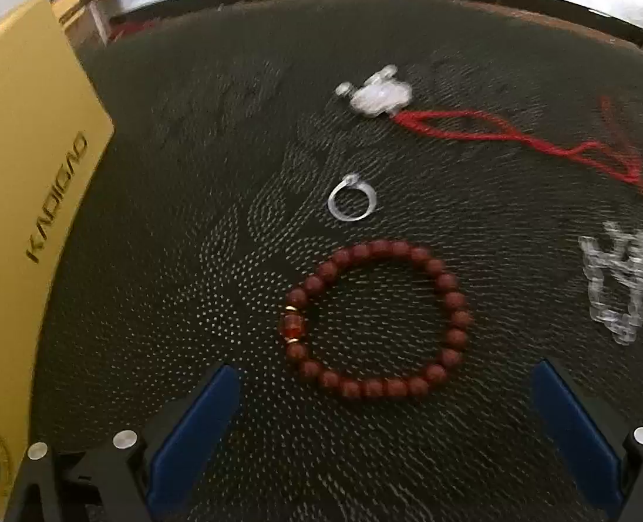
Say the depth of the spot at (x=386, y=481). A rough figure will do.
Approximately 99 mm.
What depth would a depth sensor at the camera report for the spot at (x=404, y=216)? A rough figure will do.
Approximately 141 mm.
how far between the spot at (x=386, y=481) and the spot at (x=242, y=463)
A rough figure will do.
Approximately 48 mm.
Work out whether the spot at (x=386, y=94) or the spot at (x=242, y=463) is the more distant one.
The spot at (x=386, y=94).
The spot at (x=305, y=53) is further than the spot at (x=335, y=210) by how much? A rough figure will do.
Approximately 56 mm.
